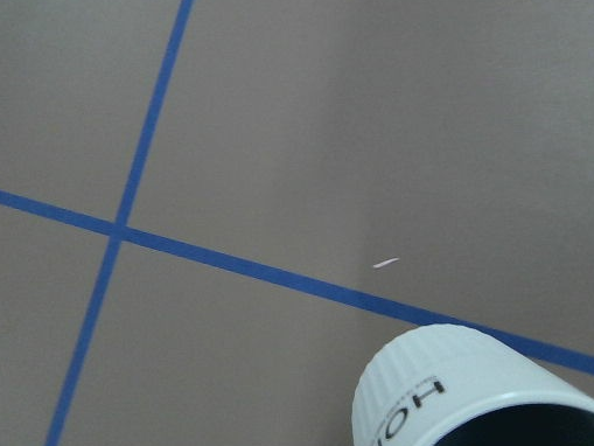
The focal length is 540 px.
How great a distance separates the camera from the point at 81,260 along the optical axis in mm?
393

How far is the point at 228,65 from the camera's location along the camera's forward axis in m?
0.386

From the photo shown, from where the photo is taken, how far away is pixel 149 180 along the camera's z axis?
0.388 meters

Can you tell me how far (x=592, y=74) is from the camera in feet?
1.029

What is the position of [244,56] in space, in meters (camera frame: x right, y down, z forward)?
(-0.037, -0.117, 0.384)

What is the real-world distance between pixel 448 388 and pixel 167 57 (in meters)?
0.330

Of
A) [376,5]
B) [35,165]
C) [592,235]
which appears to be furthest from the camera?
[35,165]

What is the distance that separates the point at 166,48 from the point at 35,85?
113 millimetres

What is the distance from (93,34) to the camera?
0.425m

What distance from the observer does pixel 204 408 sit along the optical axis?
1.142 feet

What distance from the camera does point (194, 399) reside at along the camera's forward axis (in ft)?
1.152

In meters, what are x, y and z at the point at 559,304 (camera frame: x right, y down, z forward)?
(0.149, 0.046, 0.298)

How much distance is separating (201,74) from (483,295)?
246 millimetres

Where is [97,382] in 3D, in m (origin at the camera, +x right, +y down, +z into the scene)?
(-0.135, 0.108, 0.373)

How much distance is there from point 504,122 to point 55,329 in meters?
0.333

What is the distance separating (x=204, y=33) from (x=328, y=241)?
0.181 metres

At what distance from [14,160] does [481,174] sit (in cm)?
34.3

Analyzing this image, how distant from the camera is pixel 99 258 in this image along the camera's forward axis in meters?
0.389

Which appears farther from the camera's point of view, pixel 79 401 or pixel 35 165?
pixel 35 165

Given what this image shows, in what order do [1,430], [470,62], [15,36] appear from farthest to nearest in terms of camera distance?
[15,36]
[1,430]
[470,62]

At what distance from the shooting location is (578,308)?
29.5 centimetres

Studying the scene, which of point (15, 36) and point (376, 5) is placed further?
point (15, 36)
